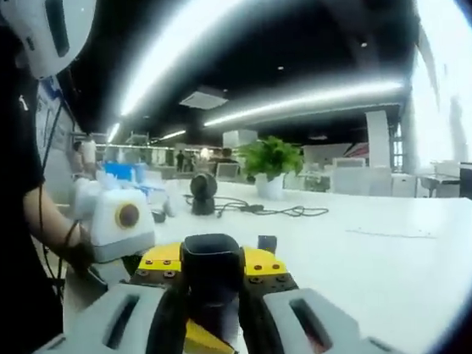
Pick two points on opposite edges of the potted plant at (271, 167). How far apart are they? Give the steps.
True span ≈ 27.4 cm
Endpoints: (250, 176), (302, 156)
Span in the image = √((302 − 250)² + (176 − 156)²) = 56 px
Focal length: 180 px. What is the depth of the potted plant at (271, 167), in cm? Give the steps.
Depth = focal length × true span ÷ span in the image = 180 × 27.4 ÷ 56 = 88.1 cm
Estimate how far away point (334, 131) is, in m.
4.370
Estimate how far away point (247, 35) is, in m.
2.004
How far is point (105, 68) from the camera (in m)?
2.496
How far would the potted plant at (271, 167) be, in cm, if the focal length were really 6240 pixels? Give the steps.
Depth = focal length × true span ÷ span in the image = 6240 × 27.4 ÷ 56 = 3053.1 cm
